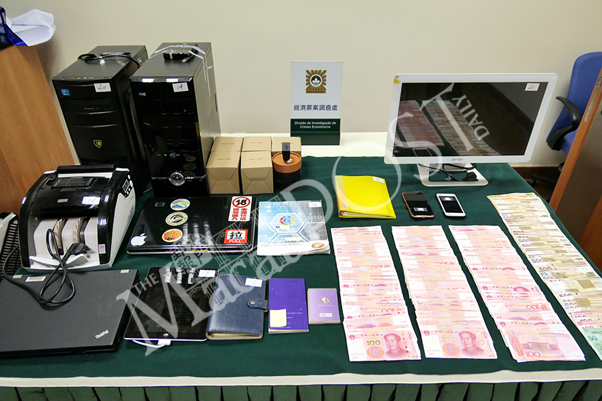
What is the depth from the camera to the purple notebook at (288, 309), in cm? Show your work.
Edge pixels: (287, 278), (287, 333)
Actual span across the line of sight ≈ 13.5 cm
Span in the image = 333 − 278 = 55 px
Focal length ≈ 400 px
Distance from the camera = focal length × actual span ÷ span in the image = 400 × 13.5 ÷ 55 = 98.2 cm
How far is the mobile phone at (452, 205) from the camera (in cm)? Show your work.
Edge pixels: (436, 194), (465, 216)
Actual span across the line of sight ≈ 12.1 cm
Span in the image = √((465 − 436)² + (216 − 194)²) = 36 px
Distance from the camera = focal length × actual span ÷ span in the image = 400 × 12.1 ÷ 36 = 134.4 cm
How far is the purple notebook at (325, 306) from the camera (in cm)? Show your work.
Edge pixels: (323, 288), (323, 324)
Actual span across the line of sight ≈ 8.8 cm
Span in the image = 324 − 288 = 36 px
Distance from the camera = focal length × actual span ÷ span in the image = 400 × 8.8 ÷ 36 = 97.8 cm
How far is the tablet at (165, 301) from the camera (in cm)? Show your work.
Edge pixels: (124, 339), (217, 270)
Actual span across the line of sight ≈ 28.5 cm
Span in the image = √((217 − 124)² + (339 − 270)²) = 116 px
Distance from the camera = focal length × actual span ÷ span in the image = 400 × 28.5 ÷ 116 = 98.3 cm
